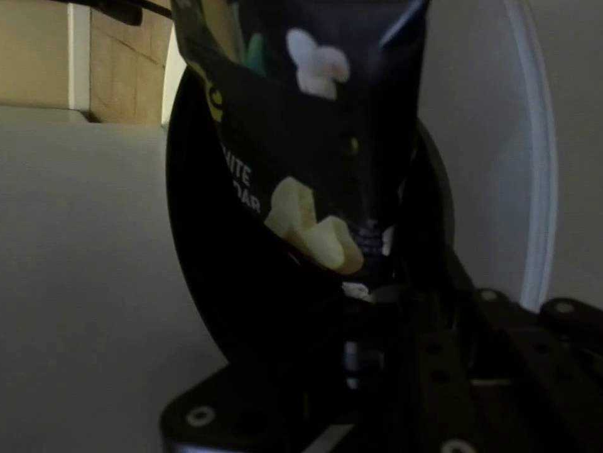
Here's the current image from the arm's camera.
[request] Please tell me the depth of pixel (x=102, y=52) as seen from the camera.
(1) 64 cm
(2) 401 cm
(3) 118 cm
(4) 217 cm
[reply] 4
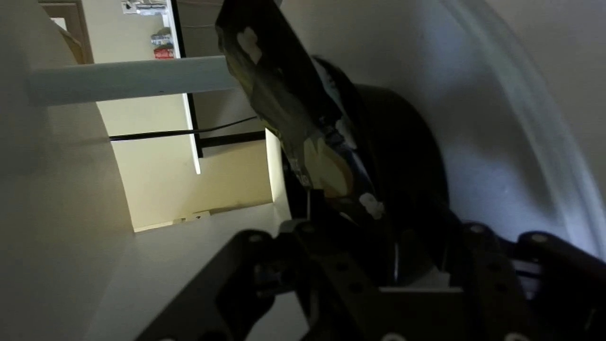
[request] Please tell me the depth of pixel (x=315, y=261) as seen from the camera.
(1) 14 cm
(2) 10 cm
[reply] 2
